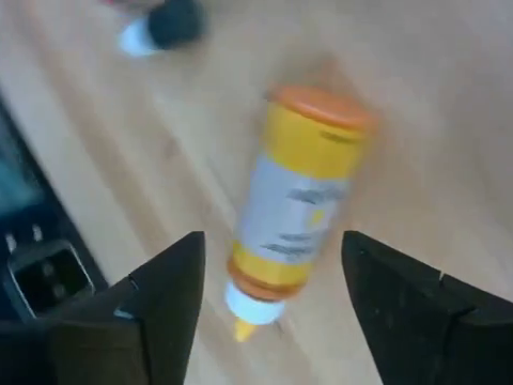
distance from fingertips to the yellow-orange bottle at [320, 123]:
4 centimetres.
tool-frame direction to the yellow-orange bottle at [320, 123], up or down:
Up.
